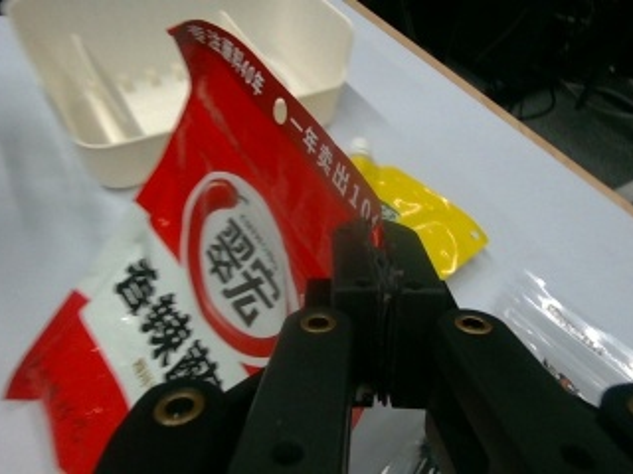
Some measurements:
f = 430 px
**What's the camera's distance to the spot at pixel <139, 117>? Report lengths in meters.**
0.382

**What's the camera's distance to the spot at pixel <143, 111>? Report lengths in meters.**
0.388

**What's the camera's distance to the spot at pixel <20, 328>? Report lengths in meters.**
0.256

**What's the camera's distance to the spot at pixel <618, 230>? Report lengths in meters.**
0.362

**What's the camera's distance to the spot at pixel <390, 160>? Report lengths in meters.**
0.387

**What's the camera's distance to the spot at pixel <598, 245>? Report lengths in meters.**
0.348

